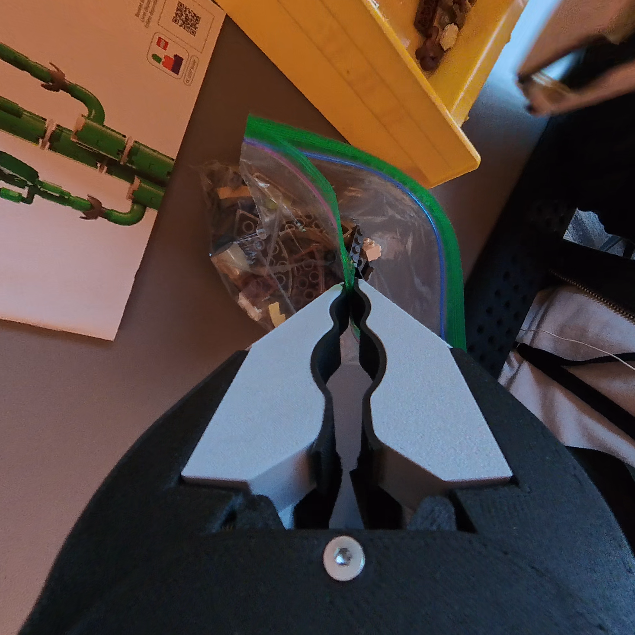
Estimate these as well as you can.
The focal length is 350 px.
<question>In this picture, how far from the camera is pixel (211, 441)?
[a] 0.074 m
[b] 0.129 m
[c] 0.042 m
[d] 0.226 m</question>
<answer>a</answer>
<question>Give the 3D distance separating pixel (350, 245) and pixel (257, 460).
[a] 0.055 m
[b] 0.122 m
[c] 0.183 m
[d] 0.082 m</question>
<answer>b</answer>
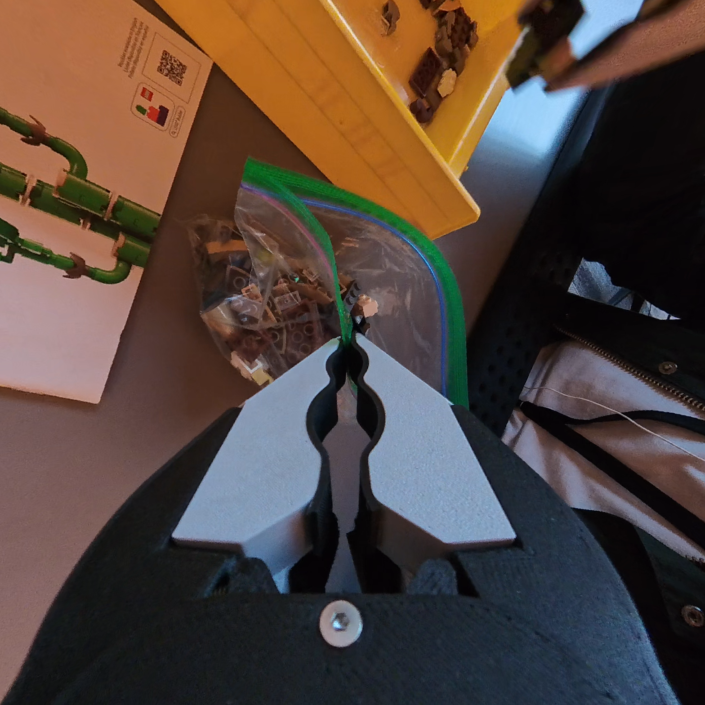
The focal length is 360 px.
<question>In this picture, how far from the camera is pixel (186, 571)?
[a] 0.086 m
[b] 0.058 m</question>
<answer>b</answer>
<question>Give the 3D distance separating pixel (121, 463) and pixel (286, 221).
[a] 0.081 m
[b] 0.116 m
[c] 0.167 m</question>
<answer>c</answer>
